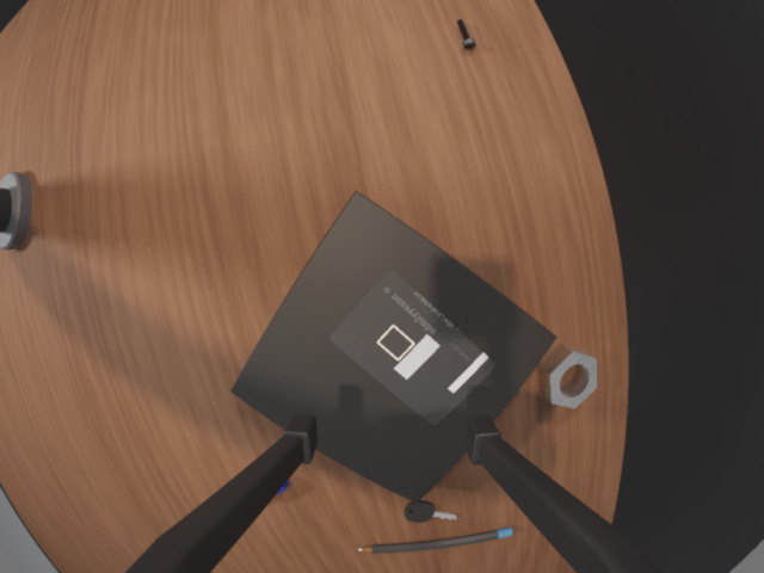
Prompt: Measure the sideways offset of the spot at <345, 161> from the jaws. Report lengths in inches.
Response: 1.1 inches left

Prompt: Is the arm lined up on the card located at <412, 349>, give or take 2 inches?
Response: yes

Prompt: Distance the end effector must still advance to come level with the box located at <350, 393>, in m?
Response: 0.060 metres

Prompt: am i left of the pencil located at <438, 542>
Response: yes

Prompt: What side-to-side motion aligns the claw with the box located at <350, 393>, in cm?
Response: 2.3 centimetres left

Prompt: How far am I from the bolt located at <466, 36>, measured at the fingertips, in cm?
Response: 25.2 centimetres

